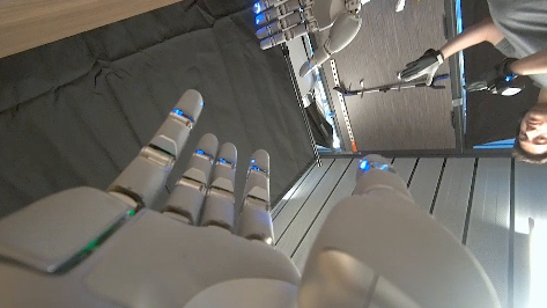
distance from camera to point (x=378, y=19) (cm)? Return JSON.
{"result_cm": 194.9}

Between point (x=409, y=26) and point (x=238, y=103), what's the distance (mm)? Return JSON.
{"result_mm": 1530}

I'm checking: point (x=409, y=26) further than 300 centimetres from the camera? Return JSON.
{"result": false}

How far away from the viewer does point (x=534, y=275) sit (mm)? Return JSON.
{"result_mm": 1290}

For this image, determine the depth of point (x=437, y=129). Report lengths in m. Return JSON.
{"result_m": 2.214}

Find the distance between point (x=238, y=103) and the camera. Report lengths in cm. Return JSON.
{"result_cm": 105.5}

